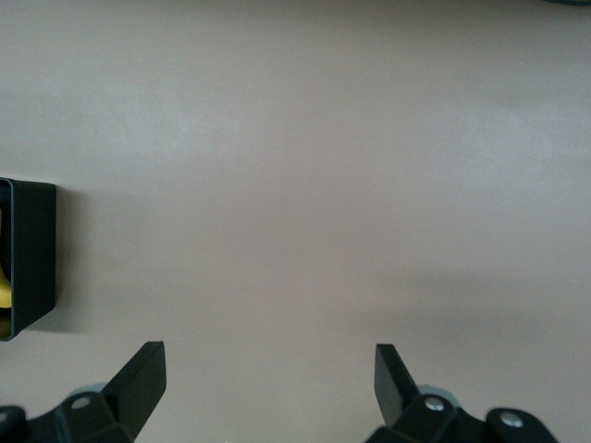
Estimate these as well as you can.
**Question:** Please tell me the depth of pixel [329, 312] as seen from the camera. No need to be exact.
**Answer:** Pixel [329, 312] sits about 61cm away.

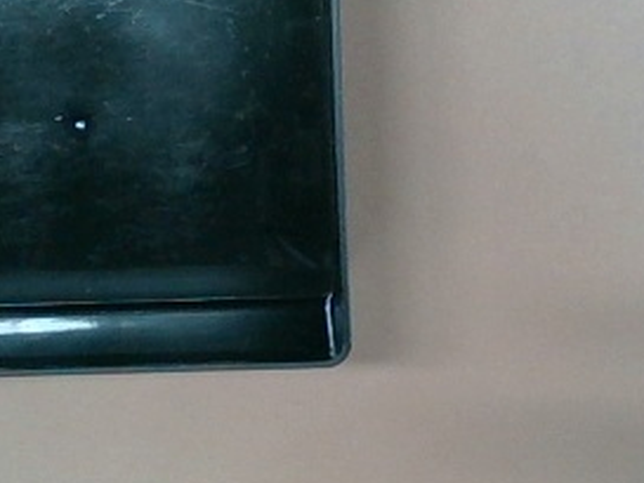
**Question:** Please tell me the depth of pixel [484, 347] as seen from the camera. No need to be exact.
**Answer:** Pixel [484, 347] sits about 57cm away.

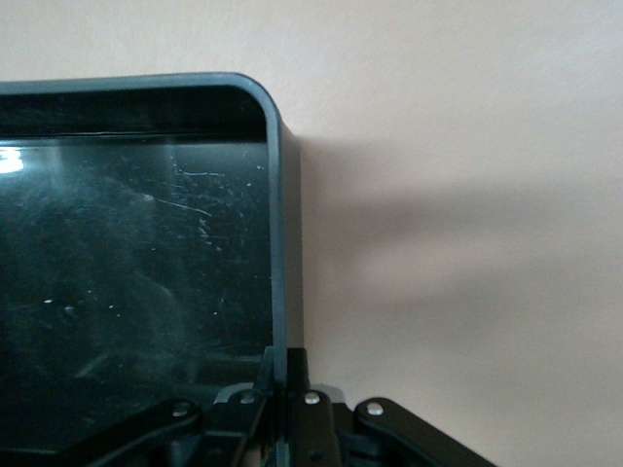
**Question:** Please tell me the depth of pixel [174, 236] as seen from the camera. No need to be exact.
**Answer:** Pixel [174, 236] sits about 21cm away.

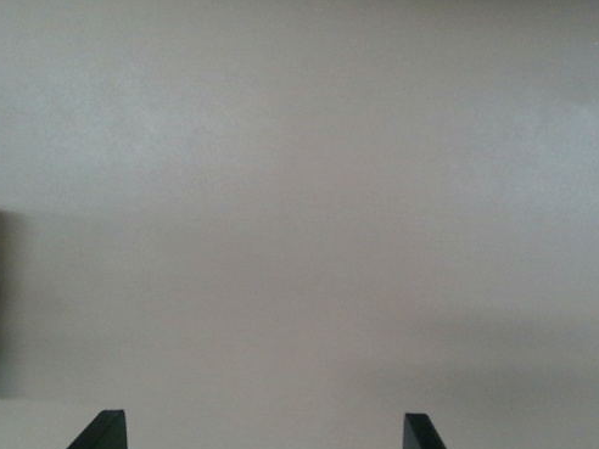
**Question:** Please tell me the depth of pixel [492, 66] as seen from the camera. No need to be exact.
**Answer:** Pixel [492, 66] sits about 58cm away.

